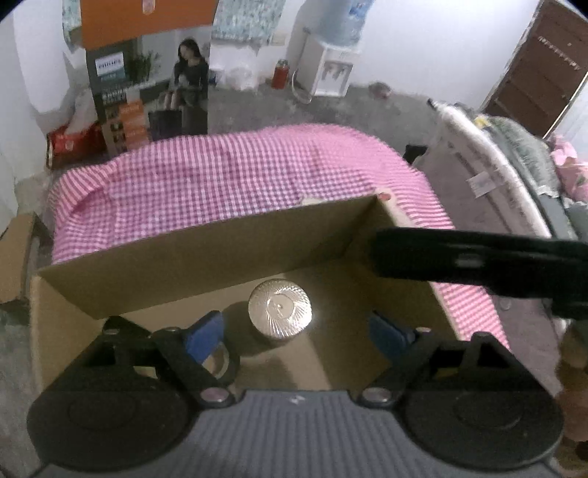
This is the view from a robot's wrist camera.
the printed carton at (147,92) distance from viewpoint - 0.77 m
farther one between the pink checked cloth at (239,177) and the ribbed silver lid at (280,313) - The pink checked cloth
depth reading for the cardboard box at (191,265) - 0.23 m
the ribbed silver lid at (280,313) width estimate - 0.06 m
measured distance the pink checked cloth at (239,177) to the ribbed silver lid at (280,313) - 0.22 m
